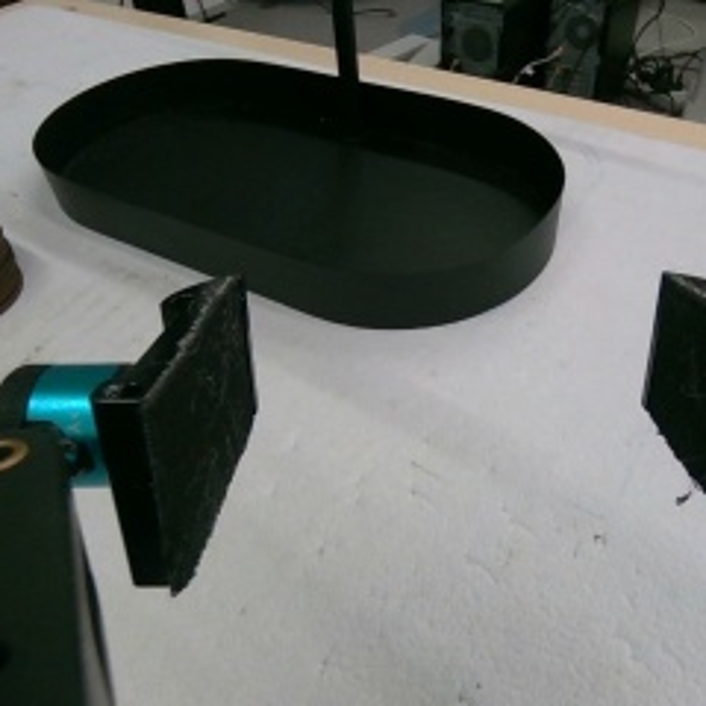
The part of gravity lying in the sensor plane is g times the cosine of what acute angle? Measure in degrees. 45
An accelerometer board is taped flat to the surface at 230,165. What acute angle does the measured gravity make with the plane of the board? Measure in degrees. 89
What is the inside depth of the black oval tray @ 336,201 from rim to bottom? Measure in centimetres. 2.8
